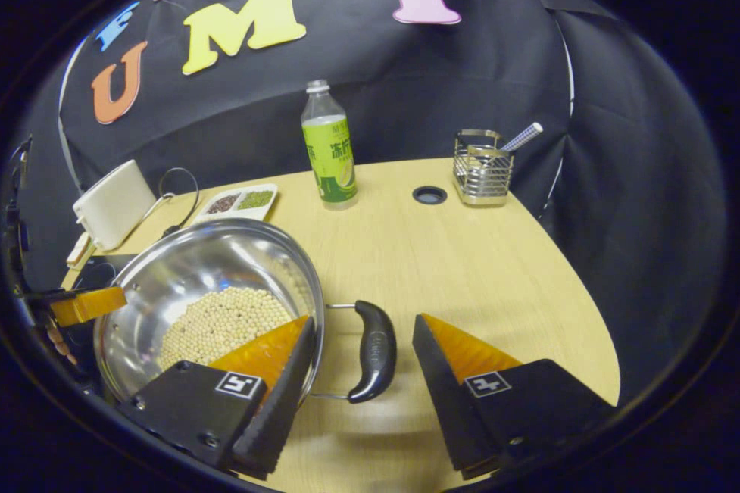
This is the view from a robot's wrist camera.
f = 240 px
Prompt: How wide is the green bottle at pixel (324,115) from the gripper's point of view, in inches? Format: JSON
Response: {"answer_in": 2.4}

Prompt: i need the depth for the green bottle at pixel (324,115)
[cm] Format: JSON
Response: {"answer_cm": 28.4}

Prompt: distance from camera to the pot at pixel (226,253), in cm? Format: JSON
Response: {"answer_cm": 23.6}

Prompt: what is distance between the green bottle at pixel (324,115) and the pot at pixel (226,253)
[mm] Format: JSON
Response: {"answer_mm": 225}

